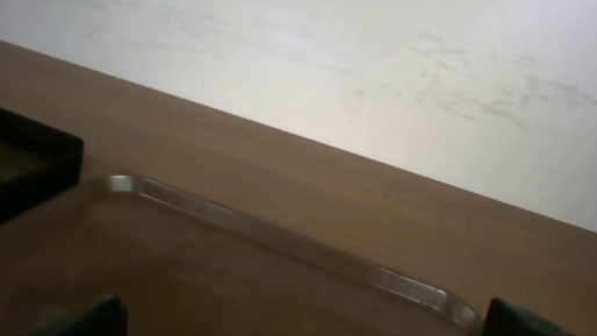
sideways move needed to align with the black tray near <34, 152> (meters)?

left: 0.302 meters

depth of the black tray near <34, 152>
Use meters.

about 0.417 meters

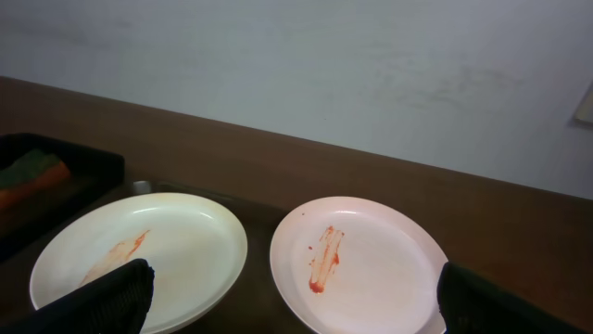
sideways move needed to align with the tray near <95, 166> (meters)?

left: 0.277 meters

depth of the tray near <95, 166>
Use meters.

about 0.414 meters

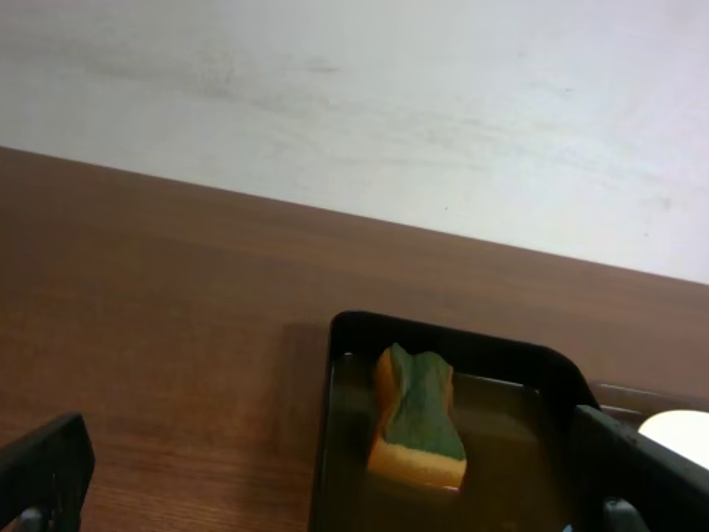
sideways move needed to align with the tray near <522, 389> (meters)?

right: 0.152 meters

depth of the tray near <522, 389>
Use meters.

about 0.381 meters

